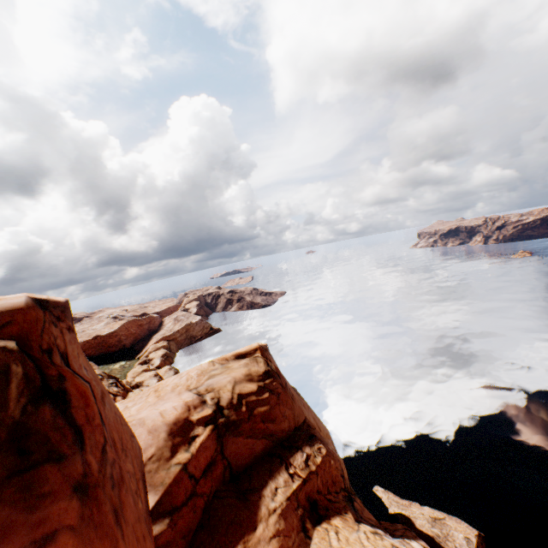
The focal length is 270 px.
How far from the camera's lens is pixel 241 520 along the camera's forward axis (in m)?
13.0

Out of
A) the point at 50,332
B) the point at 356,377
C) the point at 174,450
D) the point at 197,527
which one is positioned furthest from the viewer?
the point at 356,377

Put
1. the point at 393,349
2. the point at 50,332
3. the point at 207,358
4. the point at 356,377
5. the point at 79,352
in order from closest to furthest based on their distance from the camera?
the point at 50,332
the point at 79,352
the point at 356,377
the point at 393,349
the point at 207,358

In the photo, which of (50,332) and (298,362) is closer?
(50,332)

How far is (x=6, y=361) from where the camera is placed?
14.0 feet

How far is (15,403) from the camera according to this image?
3.90 meters

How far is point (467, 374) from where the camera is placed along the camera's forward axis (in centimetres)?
4541

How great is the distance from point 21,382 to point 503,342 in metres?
69.5

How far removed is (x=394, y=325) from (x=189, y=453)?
67686 mm

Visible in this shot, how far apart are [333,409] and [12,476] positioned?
46.5 m

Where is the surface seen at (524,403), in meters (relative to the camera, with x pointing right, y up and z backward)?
(33.68, -17.44, -36.84)

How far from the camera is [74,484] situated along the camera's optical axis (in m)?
3.67

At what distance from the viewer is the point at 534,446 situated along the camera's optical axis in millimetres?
30562

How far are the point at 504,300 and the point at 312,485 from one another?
8277cm

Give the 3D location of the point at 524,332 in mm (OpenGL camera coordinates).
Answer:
(49988, -11707, -54688)

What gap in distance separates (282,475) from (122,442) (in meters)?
11.1

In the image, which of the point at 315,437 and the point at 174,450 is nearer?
the point at 174,450

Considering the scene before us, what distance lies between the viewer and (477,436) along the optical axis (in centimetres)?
3334

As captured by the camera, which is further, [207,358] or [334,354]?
[207,358]

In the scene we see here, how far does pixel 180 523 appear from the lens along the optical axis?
37.8ft

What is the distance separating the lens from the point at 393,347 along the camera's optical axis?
197 ft

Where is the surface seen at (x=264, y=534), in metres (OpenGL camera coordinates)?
(-0.45, -12.01, -12.62)

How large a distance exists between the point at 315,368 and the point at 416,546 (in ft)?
141
